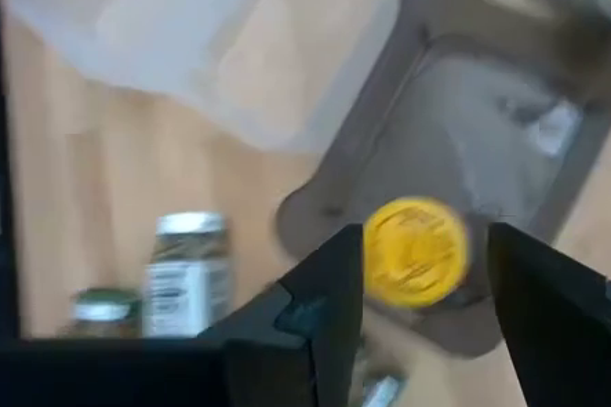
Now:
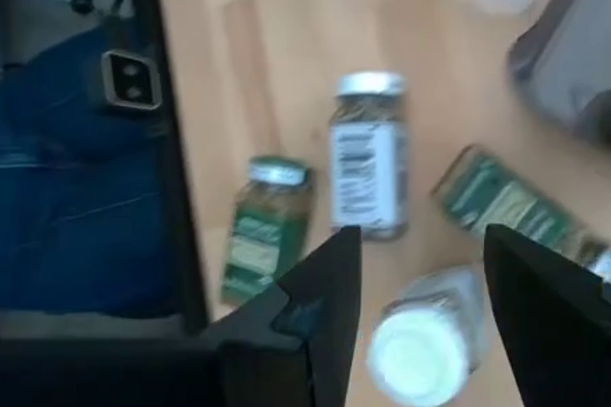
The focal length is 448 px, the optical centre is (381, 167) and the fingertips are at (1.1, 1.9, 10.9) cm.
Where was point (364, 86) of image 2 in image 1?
[179, 226]
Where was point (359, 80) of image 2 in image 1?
[175, 221]
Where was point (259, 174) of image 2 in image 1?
[82, 312]
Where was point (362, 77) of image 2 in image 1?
[179, 219]
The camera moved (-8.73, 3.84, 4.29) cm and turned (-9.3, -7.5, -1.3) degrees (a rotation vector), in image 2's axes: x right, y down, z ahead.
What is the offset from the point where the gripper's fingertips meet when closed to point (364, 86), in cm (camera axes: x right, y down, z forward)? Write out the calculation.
Match in image 1: (179, 226)
Lens distortion: small
Without the rotation = (179, 226) rotated by (9.3, 7.5, 1.3) degrees = (247, 148)
Shift in x = 247 - 364 = -117 px
Pixels from centre = 247 - 381 = -134 px
Depth = (focal length * move right - pixels from centre * move ahead) / shift = (448 * (-8.73) - (-134) * 4.29) / (-117) = (-3911.04 - (-574.86)) / (-117) = -3336.18 / (-117) = 28.5 cm
Right of the camera = (x - centre x) * depth / focal length = (364 - 381) * 28.5 / 448 = -1.1 cm
Down from the camera = (y - centre y) * depth / focal length = (86 - 167) * 28.5 / 448 = -5.2 cm
Offset = (right, down, depth) - fingertips = (-1.1, -5.2, 28.5) - (1.1, 1.9, 10.9) = (-2.2, -7.1, 17.6) cm
Between the fingers? no
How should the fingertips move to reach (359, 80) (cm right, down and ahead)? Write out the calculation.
Match in image 1: (175, 221)
Lens distortion: small
Without the rotation = (175, 221) rotated by (9.3, 7.5, 1.3) degrees = (243, 143)
Shift in x = 243 - 359 = -116 px
Pixels from centre = 243 - 381 = -138 px
Depth = (focal length * move right - pixels from centre * move ahead) / shift = (448 * (-8.73) - (-138) * 4.29) / (-116) = (-3911.04 - (-592.02)) / (-116) = -3319.02 / (-116) = 28.6 cm
Right of the camera = (x - centre x) * depth / focal length = (359 - 381) * 28.6 / 448 = -1.4 cm
Down from the camera = (y - centre y) * depth / focal length = (80 - 167) * 28.6 / 448 = -5.6 cm
Offset = (right, down, depth) - fingertips = (-1.4, -5.6, 28.6) - (1.1, 1.9, 10.9) = (-2.5, -7.5, 17.7) cm
Between the fingers? no
